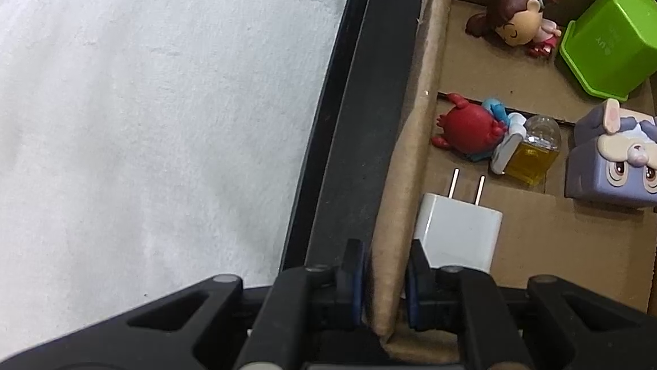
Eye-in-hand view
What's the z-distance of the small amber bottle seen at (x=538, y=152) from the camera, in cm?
18.0 cm

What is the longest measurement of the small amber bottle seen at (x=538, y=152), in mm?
32 mm

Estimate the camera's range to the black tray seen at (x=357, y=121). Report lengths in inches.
8.5 in

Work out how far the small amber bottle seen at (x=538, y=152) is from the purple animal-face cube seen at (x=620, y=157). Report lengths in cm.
3.8 cm

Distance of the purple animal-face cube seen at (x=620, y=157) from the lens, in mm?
165 mm

